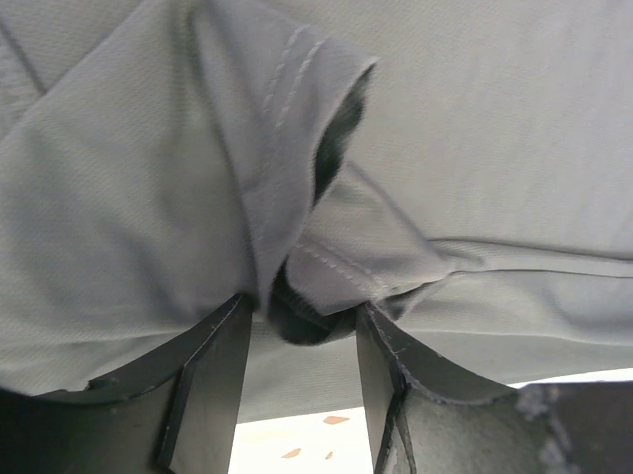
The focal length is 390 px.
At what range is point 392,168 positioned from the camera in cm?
14.7

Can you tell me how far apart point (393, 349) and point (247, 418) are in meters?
0.117

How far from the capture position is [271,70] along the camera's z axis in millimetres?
104

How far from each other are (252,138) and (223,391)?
0.072 metres

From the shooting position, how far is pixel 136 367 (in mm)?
82

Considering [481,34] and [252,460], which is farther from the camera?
[252,460]

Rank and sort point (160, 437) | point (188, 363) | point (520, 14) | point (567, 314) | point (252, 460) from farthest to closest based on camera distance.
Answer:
point (567, 314), point (252, 460), point (520, 14), point (188, 363), point (160, 437)

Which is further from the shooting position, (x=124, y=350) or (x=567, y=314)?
(x=567, y=314)

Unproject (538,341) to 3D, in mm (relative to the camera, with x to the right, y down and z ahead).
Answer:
(142, 67, 245)

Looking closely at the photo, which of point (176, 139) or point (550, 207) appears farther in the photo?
point (550, 207)

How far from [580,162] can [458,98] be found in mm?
78

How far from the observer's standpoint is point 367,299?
0.144 metres

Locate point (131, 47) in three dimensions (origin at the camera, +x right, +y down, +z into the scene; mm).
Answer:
(-50, -51, 106)

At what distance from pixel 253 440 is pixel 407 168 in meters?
0.155

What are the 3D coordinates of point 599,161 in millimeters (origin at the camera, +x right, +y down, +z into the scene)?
(133, -35, 178)

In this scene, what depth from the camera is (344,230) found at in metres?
0.143

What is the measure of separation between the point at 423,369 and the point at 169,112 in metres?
0.099

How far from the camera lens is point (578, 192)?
18.4cm

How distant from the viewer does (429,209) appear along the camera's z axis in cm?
16.2

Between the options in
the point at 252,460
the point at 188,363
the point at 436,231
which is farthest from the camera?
the point at 252,460

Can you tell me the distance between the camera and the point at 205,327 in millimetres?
107

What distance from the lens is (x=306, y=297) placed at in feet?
0.462

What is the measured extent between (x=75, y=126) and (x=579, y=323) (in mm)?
282
